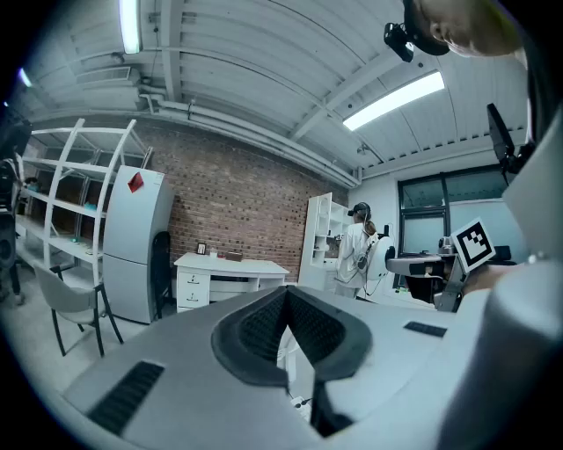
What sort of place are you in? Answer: I'm indoors, in a room that looks like a workshop or lab.
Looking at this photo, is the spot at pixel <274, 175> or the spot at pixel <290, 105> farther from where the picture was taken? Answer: The spot at pixel <274, 175>.
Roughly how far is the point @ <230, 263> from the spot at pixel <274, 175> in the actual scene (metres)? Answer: ~1.48 m.
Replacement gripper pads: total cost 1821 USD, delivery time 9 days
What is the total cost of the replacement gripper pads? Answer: The replacement gripper pads cost 1821 USD in total.
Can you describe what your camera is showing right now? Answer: I see a fisheye view of a workshop-like room with my gripper in front, a brick wall, white furniture, shelves, a chair, and a person wearing a headset in the background.
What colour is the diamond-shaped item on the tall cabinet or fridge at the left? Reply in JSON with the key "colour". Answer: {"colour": "red"}
